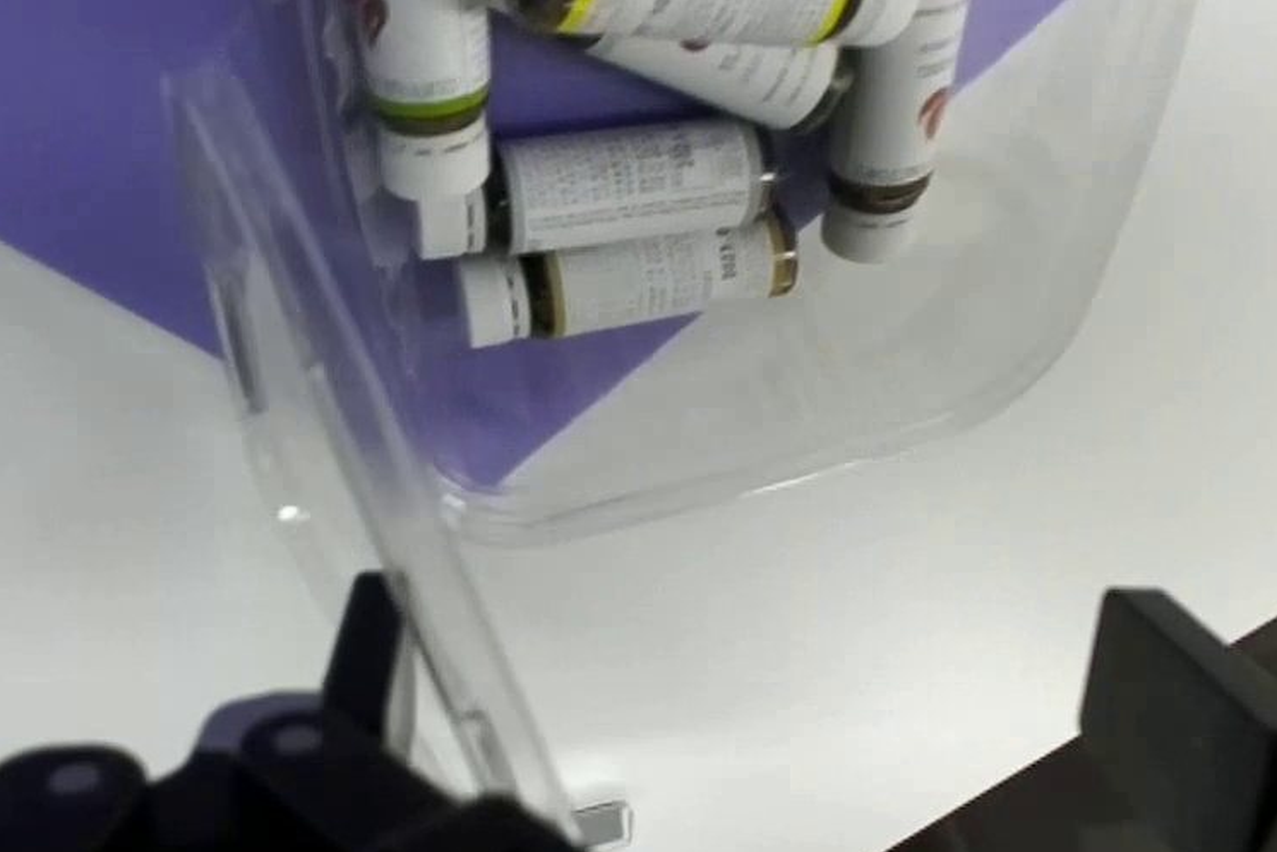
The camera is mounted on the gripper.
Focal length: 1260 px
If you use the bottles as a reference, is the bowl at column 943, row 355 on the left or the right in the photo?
right
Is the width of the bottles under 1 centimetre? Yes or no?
no
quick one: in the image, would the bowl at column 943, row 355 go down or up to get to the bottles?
up
